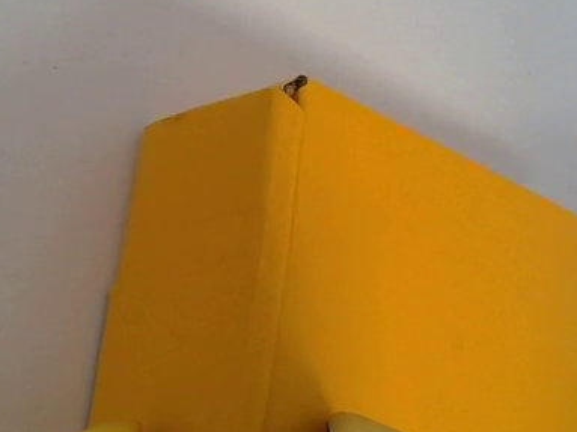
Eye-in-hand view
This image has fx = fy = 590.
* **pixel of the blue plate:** Not in frame
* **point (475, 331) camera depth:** 12.8 cm
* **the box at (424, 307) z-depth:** 11.7 cm
